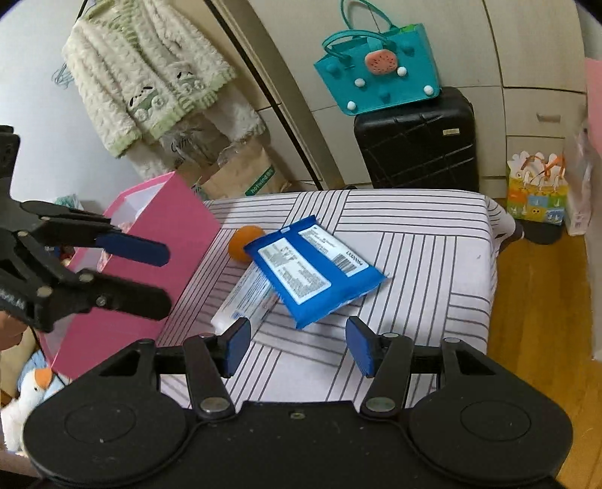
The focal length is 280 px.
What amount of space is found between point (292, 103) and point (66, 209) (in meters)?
1.129

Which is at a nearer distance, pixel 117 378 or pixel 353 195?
pixel 117 378

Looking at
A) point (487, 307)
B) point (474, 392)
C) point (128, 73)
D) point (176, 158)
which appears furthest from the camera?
point (176, 158)

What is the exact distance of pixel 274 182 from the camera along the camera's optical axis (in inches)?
47.55

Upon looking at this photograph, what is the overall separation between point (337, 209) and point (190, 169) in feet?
4.480

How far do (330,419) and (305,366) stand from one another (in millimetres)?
170

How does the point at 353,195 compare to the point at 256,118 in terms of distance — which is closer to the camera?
the point at 353,195

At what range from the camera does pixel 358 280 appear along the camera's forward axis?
0.212 m

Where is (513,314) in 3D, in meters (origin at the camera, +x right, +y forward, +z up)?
(0.670, 0.668, -0.156)

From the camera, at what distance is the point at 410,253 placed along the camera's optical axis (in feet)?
0.773

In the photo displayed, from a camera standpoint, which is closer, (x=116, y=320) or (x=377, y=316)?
(x=377, y=316)

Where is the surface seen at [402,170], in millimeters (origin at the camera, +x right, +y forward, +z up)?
(311, 759, 274)

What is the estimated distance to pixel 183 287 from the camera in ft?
1.135

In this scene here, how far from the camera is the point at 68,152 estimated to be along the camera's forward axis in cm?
101.4

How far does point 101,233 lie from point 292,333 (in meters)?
0.178

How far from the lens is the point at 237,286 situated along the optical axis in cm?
27.4

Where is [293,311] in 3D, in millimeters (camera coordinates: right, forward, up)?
(-2, 205, -35)

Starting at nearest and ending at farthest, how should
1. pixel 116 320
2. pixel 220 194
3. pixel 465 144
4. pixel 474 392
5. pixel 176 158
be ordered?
1. pixel 474 392
2. pixel 116 320
3. pixel 465 144
4. pixel 220 194
5. pixel 176 158

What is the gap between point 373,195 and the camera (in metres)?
0.303

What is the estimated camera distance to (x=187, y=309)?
1.050 feet

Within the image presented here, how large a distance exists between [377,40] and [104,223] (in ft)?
2.315

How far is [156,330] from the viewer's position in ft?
1.020

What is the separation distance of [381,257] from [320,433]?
0.216 metres
